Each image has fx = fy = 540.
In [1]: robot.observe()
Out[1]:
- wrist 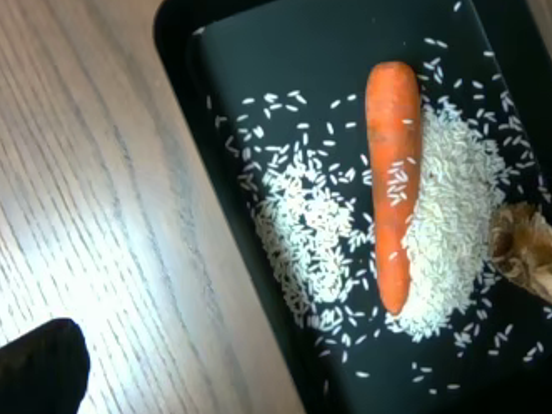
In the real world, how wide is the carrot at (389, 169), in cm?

I'd say 2.4 centimeters.

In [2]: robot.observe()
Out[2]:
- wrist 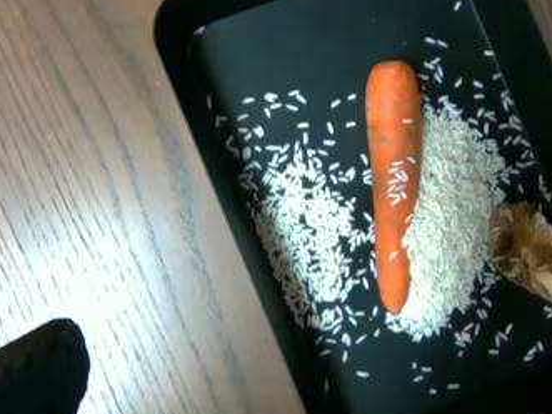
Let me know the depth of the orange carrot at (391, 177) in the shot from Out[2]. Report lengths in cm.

Close to 28.7 centimeters.

